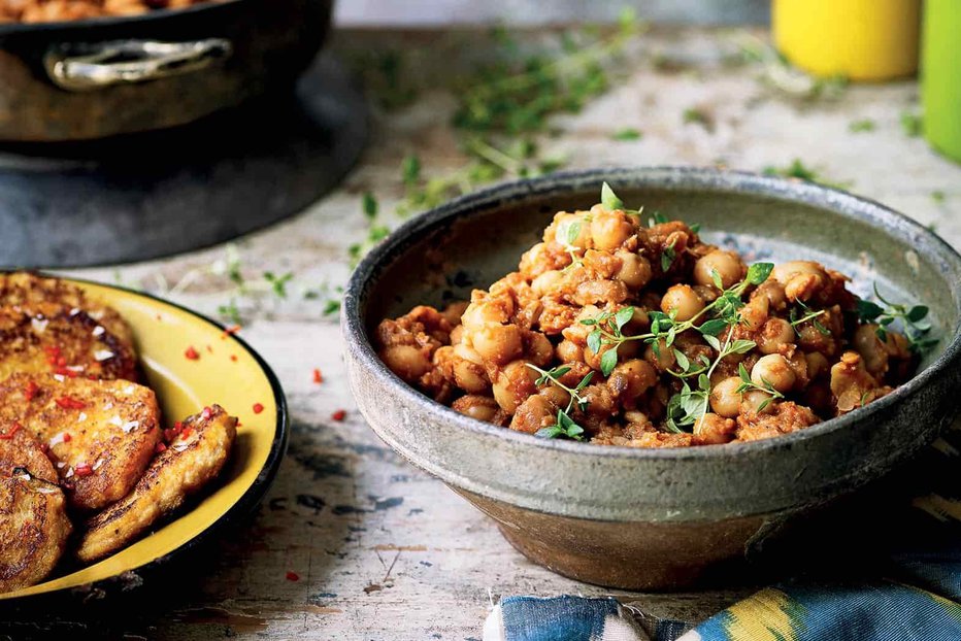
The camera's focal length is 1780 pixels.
What's the overall length of the pan handle? Give it in metres. Roughly is fine. Number only. -> 0.06
Pick the larger object: the chickpea stew at pixel [654, 340] or the fresh thyme sprig at pixel [669, 323]. -> chickpea stew
Let me know the depth of the golden fried fritter at pixel [163, 483]. Give it in metres. Roughly is fine. Number only. -> 0.48
